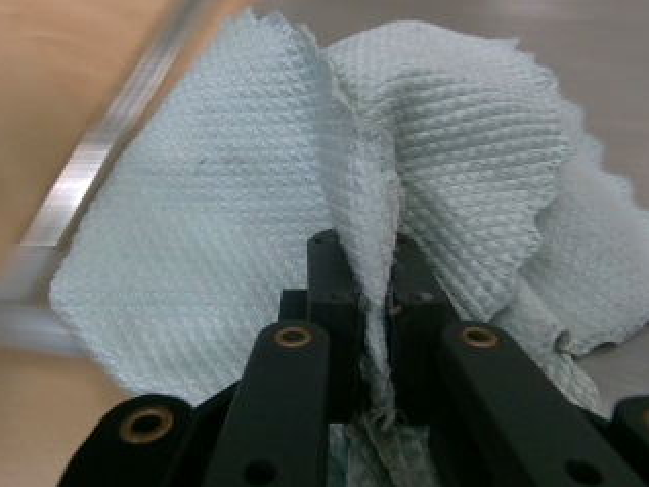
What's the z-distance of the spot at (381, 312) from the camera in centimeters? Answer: about 8.2 cm
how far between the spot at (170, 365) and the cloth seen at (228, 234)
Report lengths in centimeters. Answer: about 3.0 cm
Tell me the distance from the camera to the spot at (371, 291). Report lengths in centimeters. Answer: about 8.2 cm
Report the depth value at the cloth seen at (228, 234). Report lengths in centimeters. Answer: about 9.7 cm
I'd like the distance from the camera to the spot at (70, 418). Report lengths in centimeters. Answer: about 10.7 cm
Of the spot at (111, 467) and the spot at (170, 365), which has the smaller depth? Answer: the spot at (111, 467)
